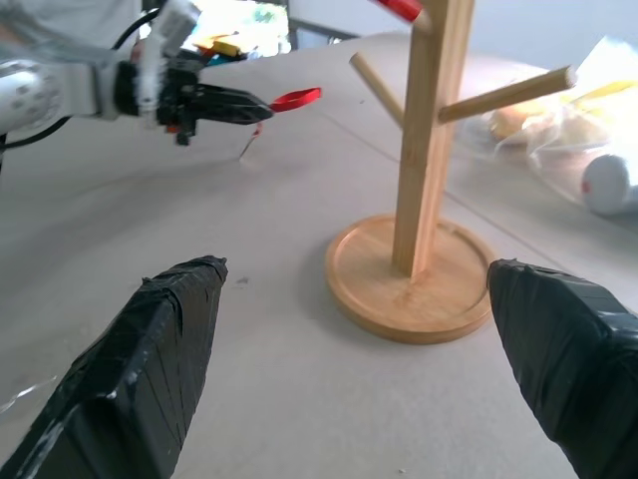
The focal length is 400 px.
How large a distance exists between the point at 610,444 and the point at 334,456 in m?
0.156

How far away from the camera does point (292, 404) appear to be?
8.42 inches

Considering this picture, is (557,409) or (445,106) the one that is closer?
(557,409)

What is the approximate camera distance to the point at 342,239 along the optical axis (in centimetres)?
30.3

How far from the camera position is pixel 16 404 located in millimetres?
214

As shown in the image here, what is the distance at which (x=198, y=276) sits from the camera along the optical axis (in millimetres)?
86

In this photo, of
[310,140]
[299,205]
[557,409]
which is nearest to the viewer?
[557,409]

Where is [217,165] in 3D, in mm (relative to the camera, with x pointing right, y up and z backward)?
(-103, 80, -425)

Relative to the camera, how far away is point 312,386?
22.2 centimetres

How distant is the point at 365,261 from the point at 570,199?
224mm

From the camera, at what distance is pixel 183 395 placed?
7.4 cm

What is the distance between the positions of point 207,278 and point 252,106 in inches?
12.31

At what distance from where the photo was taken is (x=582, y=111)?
1.200 ft

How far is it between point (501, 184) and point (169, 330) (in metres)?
0.384

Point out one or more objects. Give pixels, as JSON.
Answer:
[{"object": "held keychain", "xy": [296, 98]}]

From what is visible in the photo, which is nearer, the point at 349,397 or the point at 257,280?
the point at 349,397

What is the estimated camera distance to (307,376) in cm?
22.7

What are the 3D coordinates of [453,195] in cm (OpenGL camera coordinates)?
(13.1, 4.2, -36.7)
